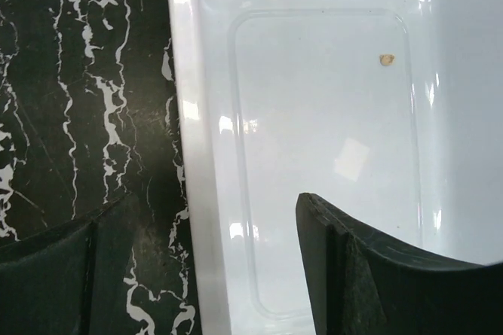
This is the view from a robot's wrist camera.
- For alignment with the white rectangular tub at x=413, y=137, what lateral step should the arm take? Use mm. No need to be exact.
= right 206
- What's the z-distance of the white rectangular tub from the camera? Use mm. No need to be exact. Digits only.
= 355
